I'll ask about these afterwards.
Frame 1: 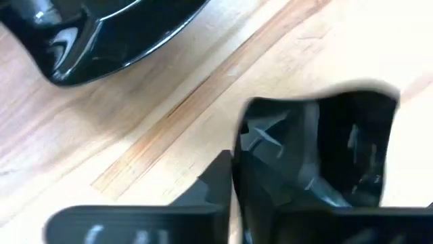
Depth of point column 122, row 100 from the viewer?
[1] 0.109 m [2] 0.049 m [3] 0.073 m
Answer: 1
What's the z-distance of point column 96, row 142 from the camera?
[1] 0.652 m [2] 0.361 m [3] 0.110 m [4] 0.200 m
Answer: 3
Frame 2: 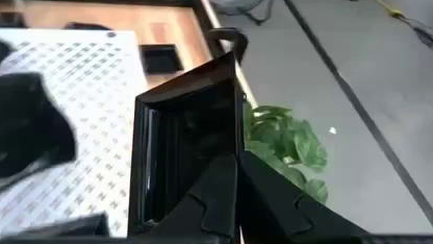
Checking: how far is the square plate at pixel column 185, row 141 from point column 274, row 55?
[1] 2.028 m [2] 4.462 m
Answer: 1
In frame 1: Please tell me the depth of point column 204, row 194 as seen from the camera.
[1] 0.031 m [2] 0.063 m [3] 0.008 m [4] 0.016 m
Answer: 2
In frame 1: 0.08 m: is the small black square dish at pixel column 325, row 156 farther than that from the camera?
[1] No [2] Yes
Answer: 2
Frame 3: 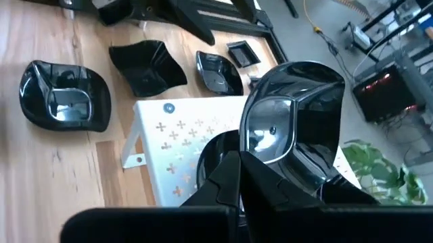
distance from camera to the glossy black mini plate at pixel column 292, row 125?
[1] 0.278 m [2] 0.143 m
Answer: 2
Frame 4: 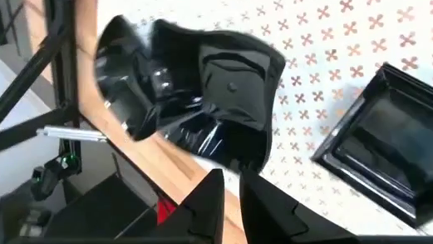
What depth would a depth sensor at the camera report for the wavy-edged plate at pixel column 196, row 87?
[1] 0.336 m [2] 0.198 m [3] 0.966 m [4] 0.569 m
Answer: 2
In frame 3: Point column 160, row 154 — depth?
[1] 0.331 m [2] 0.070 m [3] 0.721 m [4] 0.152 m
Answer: 4
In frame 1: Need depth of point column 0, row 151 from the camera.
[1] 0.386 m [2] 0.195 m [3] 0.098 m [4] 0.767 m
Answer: 3
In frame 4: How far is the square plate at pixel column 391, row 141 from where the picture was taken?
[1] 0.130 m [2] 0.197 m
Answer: 1
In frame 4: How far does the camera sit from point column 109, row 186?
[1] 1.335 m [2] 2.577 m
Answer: 2
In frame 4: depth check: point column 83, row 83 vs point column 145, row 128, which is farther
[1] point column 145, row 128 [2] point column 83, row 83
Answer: 2
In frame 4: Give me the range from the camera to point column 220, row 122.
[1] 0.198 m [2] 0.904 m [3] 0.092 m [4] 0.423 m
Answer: 1
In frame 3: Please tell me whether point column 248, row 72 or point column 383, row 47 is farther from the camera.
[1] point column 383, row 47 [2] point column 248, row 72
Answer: 1
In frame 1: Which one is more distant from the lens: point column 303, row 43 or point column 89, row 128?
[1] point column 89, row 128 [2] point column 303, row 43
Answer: 2
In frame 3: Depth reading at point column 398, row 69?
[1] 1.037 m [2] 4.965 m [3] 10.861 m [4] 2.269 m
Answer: 4
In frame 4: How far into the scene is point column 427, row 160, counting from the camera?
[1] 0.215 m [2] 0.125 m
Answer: 2
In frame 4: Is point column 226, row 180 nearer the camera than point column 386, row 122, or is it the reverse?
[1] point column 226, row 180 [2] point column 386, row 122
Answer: 2
